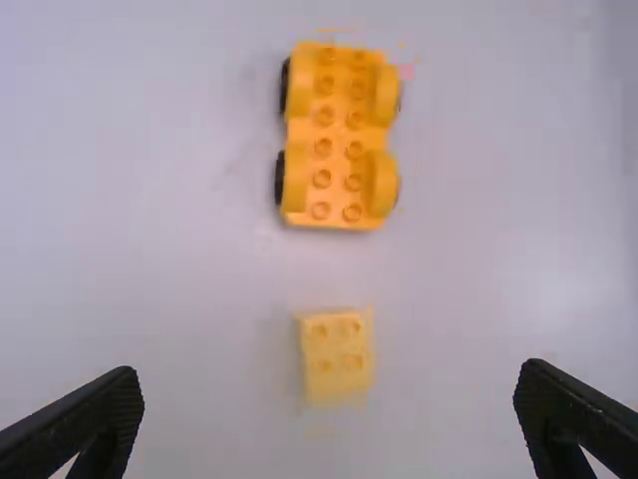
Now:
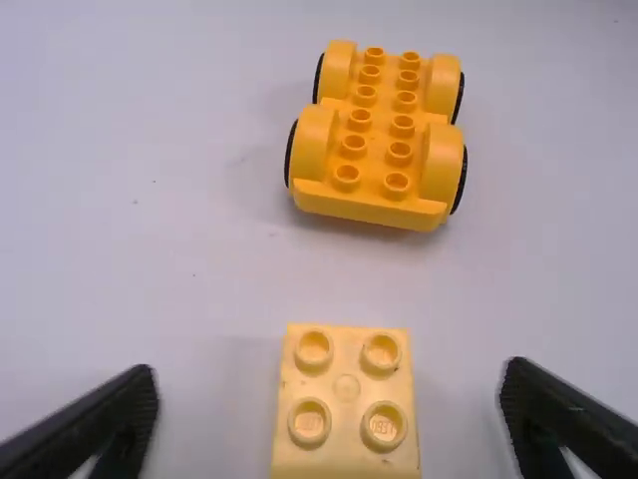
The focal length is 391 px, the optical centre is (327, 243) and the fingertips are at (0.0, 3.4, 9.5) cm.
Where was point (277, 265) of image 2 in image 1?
[278, 265]
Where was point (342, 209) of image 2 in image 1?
[318, 227]
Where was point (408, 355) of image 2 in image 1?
[365, 328]
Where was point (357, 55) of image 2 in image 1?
[314, 65]
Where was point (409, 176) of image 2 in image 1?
[361, 198]
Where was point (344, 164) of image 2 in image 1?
[318, 198]
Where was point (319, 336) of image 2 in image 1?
[320, 327]
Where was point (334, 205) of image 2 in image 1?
[313, 226]
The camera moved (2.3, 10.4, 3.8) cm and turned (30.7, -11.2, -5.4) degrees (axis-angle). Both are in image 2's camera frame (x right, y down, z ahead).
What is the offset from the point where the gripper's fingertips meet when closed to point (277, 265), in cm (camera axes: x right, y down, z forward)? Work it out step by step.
In image 1: (278, 265)
Lens distortion: small
With the camera's turn undone = (278, 265) rotated by (-30.7, 11.2, 5.4) degrees = (341, 503)
Disparity in y = 503 - 265 = 238 px
Pixels from centre = 503 - 243 = 260 px
Depth = (focal length × move down - pixels from centre × move ahead) / disparity = (391 × 10.4 - 260 × 3.8) / 238 = (4066.4 - 988) / 238 = 3078.4 / 238 = 12.9 cm
Right of the camera = (x - centre x) × depth / focal length = (277 - 327) × 12.9 / 391 = -1.6 cm
Down from the camera = (y - centre y) × depth / focal length = (265 - 243) × 12.9 / 391 = 0.7 cm
Offset = (right, down, depth) - fingertips = (-1.6, 0.7, 12.9) - (0.0, 3.4, 9.5) = (-1.6, -2.7, 3.4) cm
Between the fingers? no
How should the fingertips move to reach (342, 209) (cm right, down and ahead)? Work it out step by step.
In image 1: (318, 227)
Lens distortion: small
With the camera's turn undone = (318, 227) rotated by (-30.7, 11.2, 5.4) degrees = (392, 459)
Disparity in y = 459 - 209 = 250 px
Pixels from centre = 459 - 243 = 216 px
Depth = (focal length × move down - pixels from centre × move ahead) / disparity = (391 × 10.4 - 216 × 3.8) / 250 = (4066.4 - 820.8) / 250 = 3245.6 / 250 = 13.0 cm
Right of the camera = (x - centre x) × depth / focal length = (342 - 327) × 13.0 / 391 = 0.5 cm
Down from the camera = (y - centre y) × depth / focal length = (209 - 243) × 13.0 / 391 = -1.1 cm
Offset = (right, down, depth) - fingertips = (0.5, -1.1, 13.0) - (0.0, 3.4, 9.5) = (0.5, -4.5, 3.5) cm
Between the fingers? no
